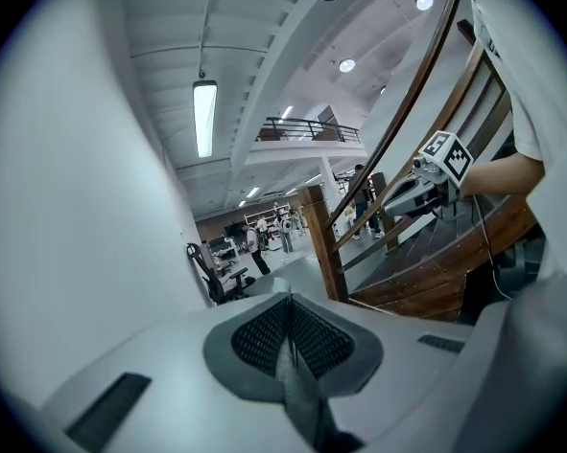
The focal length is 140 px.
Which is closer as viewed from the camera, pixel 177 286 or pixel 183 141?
pixel 177 286

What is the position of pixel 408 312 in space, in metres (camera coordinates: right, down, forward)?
(0.921, 0.650, 0.776)

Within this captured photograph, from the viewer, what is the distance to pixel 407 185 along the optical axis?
0.800 feet

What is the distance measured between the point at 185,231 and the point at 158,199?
92.5 cm

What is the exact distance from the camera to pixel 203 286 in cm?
171.8

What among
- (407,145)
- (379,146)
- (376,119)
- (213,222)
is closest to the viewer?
(379,146)

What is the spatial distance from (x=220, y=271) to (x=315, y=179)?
14.228 ft

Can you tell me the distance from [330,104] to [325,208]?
621.1cm

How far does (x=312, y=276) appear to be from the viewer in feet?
7.61

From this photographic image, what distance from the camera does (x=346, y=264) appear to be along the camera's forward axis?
1113 mm

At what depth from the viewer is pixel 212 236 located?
17.244 ft

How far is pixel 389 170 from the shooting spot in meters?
1.72

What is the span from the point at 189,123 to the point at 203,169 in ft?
4.13

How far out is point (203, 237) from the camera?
514.5 centimetres

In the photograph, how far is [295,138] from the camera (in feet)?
11.98

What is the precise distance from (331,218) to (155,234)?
1.30 metres

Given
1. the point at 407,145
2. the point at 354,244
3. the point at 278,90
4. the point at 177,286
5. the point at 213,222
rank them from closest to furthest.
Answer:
1. the point at 177,286
2. the point at 278,90
3. the point at 407,145
4. the point at 354,244
5. the point at 213,222

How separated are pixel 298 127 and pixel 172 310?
470.3 cm

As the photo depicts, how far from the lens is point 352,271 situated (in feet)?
6.84

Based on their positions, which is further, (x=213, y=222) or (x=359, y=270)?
(x=213, y=222)

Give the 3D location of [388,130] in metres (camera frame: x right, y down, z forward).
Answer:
(0.522, -0.480, 0.542)

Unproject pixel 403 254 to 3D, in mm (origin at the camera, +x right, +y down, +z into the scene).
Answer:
(1214, 289, 1200)

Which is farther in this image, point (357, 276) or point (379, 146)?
point (357, 276)
